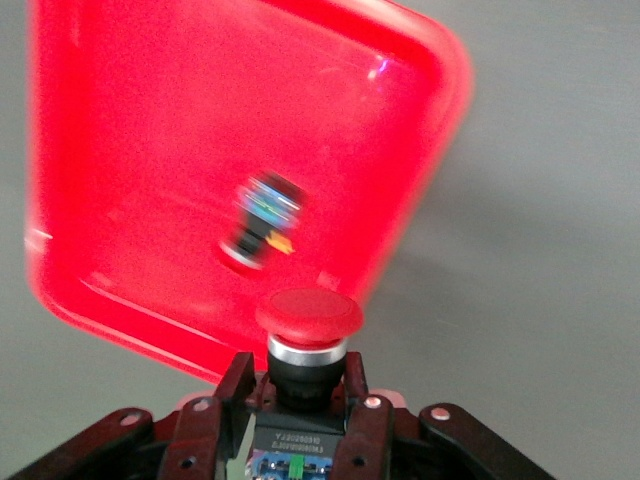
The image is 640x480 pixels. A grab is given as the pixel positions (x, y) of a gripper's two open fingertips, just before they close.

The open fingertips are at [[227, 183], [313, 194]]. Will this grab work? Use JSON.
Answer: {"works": false, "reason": "slips"}

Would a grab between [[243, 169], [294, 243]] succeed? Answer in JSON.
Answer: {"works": false, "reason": "slips"}

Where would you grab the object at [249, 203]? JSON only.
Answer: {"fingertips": [[217, 211], [321, 211]]}

